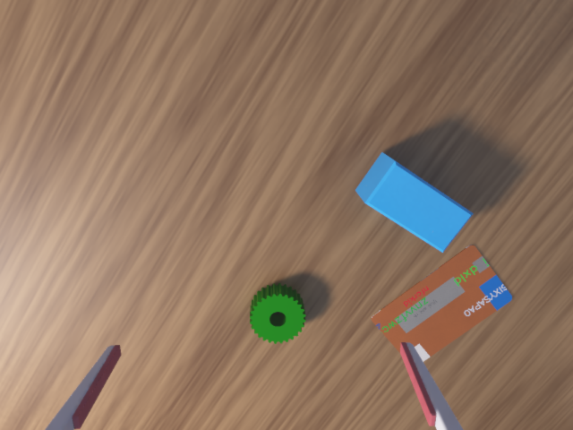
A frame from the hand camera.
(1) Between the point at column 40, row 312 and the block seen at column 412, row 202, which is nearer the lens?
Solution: The block seen at column 412, row 202 is in front.
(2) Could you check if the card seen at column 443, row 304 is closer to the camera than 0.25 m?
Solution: no
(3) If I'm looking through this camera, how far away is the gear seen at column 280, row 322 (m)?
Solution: I'd say 0.307 m.
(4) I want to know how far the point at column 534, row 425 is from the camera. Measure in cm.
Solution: The depth is 35.6 cm.
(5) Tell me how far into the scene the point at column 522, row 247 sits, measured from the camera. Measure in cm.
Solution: It's roughly 31.1 cm from the lens.
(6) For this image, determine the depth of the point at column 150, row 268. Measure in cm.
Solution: I'd say 30.3 cm.
